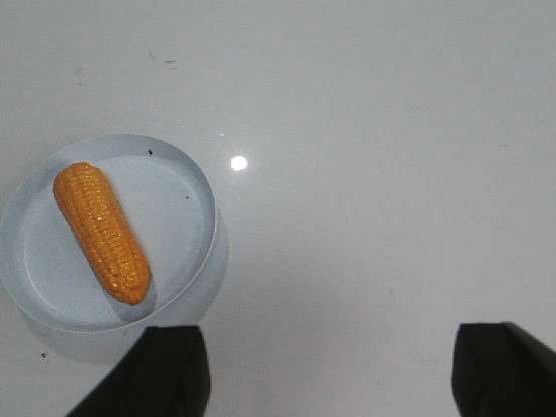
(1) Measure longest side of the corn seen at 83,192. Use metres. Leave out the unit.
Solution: 0.130
